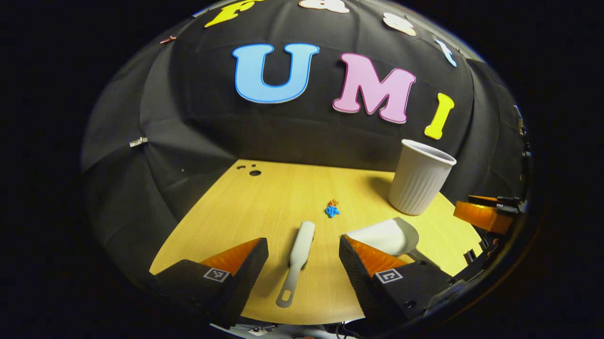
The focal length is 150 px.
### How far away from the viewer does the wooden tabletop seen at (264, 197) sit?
47.8 centimeters

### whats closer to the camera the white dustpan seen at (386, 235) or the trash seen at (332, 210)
The white dustpan

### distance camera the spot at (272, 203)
45.8 centimeters

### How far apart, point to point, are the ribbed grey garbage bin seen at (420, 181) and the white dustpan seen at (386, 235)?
21.0 centimeters

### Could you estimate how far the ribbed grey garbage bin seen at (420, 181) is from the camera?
35.0 centimeters

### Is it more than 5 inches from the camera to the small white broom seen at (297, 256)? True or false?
True

